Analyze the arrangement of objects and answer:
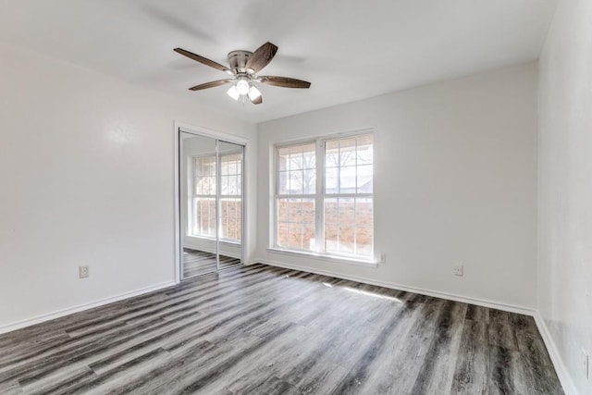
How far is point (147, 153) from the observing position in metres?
3.40

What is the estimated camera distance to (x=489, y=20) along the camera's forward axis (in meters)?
2.09

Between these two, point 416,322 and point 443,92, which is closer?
point 416,322

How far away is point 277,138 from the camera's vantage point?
4703mm

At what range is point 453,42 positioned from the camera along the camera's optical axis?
2369 mm

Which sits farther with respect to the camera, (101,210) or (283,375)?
(101,210)

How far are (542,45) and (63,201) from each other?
4.69 meters

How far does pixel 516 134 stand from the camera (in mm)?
2758

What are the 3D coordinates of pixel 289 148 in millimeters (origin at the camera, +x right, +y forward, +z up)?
(-103, 4688, 839)

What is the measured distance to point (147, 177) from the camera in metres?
3.40

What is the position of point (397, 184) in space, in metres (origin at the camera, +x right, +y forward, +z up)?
(1.30, 3.51, 0.17)

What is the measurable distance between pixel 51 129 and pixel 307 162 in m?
3.15

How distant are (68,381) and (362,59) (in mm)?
3404

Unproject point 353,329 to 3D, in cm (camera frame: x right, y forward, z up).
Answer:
(51, 244, -118)

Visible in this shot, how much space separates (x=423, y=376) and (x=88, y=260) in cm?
326

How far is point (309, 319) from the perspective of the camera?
264 cm

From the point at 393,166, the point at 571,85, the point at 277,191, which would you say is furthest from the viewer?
the point at 277,191

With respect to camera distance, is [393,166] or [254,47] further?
[393,166]

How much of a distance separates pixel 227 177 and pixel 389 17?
3.38 meters

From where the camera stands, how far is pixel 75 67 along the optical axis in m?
2.78

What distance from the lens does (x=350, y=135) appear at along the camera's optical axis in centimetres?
400

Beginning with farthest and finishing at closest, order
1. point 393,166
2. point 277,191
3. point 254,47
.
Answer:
point 277,191, point 393,166, point 254,47

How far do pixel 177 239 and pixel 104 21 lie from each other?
8.17 feet
